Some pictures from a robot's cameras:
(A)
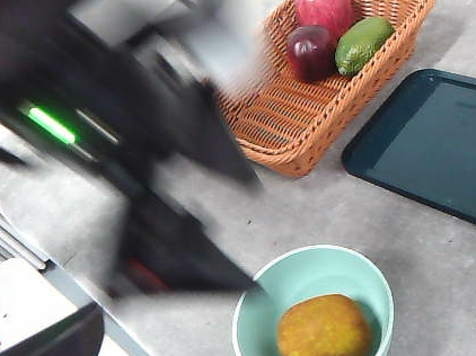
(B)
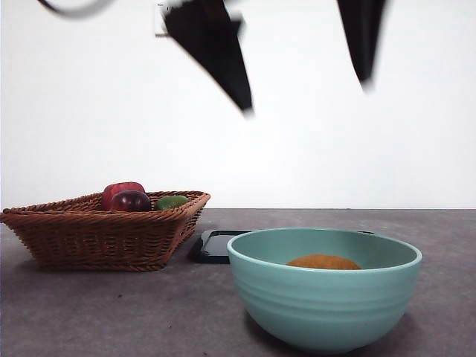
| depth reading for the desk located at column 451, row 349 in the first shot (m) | 0.375 |
